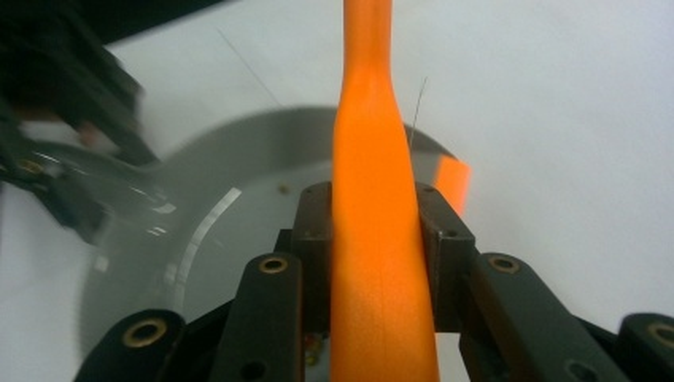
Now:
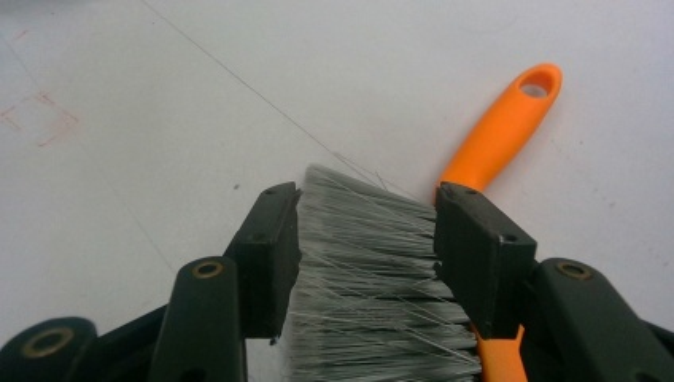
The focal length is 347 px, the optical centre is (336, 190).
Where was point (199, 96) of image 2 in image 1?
out of view
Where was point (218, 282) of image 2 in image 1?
on the gripper
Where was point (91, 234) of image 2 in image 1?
out of view
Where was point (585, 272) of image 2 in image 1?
on the gripper
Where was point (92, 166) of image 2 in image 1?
out of view
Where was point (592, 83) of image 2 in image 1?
out of view
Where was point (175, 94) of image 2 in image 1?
out of view
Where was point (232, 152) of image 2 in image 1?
out of view
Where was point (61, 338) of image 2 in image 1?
on the gripper
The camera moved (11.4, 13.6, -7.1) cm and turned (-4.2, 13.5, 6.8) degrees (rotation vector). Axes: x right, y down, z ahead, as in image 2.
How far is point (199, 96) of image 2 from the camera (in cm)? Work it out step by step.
In image 1: out of view, so can't triangulate
Depth by eye ≈ 20.5 cm
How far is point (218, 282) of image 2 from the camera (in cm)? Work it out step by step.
In image 1: it moves with the camera, so can't triangulate
Depth by eye ≈ 6.4 cm
